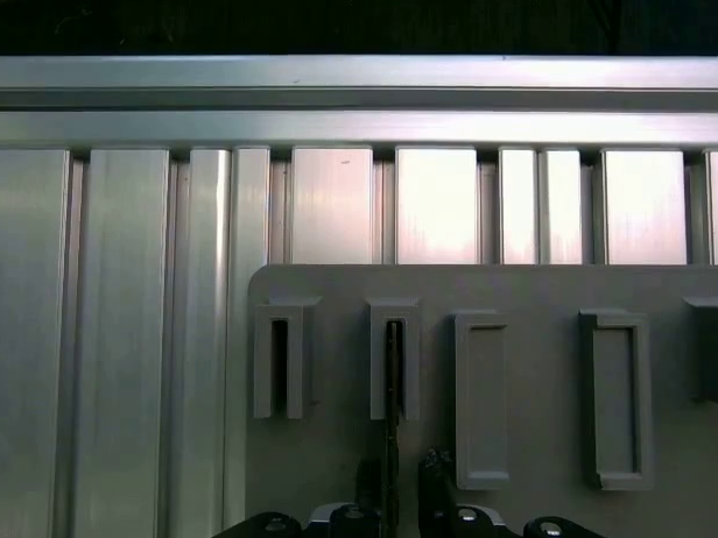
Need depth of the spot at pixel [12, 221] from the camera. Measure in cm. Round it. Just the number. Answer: 18
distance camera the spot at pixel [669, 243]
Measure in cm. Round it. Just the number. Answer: 17
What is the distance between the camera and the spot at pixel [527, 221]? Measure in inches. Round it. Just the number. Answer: 7
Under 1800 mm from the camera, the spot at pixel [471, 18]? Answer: yes
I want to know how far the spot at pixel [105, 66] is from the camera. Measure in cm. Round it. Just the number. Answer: 18
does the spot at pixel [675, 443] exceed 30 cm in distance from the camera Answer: no
